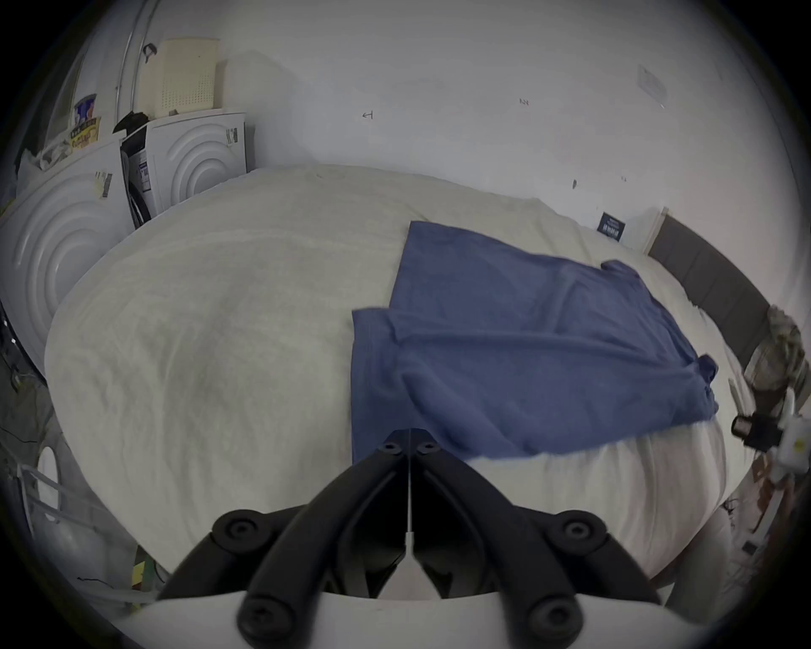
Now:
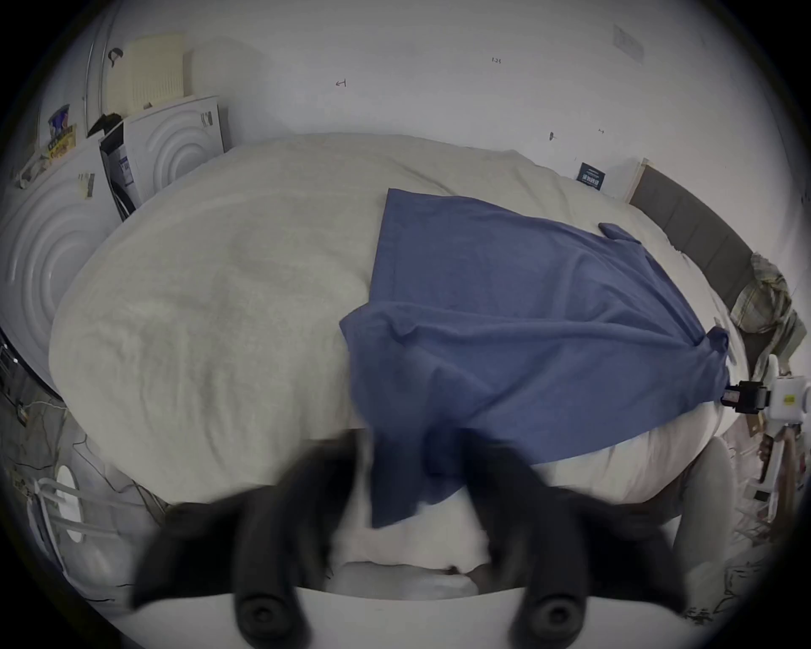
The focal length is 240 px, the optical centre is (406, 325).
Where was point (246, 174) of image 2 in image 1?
[258, 204]
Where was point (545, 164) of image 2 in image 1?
[566, 214]
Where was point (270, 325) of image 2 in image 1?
[253, 415]
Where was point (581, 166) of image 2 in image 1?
[602, 216]
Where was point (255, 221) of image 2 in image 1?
[254, 268]
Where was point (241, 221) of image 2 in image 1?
[240, 264]
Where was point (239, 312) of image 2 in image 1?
[221, 389]
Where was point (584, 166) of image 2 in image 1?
[605, 216]
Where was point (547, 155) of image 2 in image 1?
[568, 204]
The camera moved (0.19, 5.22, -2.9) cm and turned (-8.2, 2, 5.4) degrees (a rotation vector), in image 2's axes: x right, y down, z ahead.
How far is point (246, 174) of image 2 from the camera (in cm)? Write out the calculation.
Same point in image 1: (258, 204)
Lens distortion: too large to triangulate
Depth by eye: about 38.4 cm
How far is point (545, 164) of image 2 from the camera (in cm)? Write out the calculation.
Same point in image 1: (566, 214)
Lens distortion: too large to triangulate
Depth by eye: about 88.1 cm
